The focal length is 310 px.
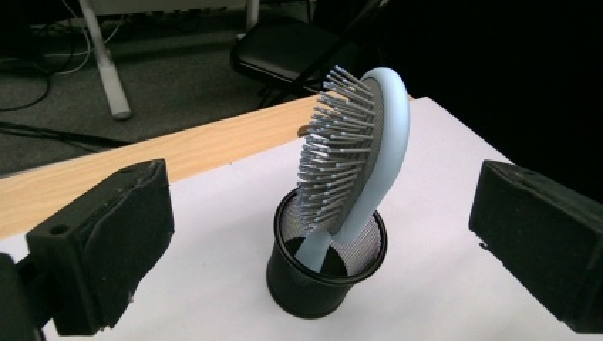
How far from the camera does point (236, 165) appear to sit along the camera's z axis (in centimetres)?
39.1

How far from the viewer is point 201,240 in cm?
31.8

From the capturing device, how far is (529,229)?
0.074m

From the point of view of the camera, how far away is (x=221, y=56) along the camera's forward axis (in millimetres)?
1693

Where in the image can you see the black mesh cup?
[324,274]

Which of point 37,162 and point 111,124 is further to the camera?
point 111,124

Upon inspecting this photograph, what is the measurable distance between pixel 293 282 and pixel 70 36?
191.7 cm

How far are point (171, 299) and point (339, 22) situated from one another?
1.365 meters

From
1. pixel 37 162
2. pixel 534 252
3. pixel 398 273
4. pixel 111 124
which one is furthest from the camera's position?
pixel 111 124

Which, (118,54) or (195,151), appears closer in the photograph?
(195,151)

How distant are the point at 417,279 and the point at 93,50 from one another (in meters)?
1.797

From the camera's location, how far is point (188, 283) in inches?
11.40

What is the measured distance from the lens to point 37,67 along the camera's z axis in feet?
4.445

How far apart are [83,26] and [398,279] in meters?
1.935

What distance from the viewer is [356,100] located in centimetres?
14.8

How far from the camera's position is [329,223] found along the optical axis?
7.38 inches

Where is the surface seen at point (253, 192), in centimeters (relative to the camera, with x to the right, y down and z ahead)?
(-5.7, 2.6, 36.9)

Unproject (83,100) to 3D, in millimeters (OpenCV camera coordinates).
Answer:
(-930, -301, 1305)
